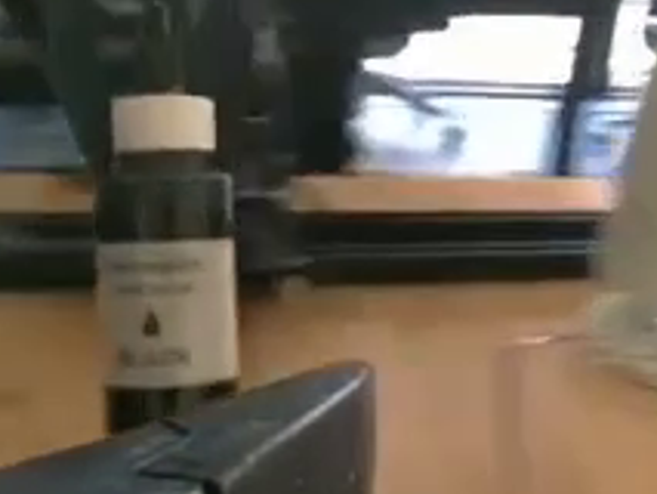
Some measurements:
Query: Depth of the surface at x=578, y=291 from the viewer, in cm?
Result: 66.5
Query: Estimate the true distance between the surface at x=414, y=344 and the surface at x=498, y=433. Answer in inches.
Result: 3.7
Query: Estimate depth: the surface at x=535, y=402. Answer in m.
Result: 0.543
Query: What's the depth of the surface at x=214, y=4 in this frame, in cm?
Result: 28.6
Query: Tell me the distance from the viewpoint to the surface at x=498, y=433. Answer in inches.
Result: 20.3
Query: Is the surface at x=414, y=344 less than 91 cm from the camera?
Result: yes
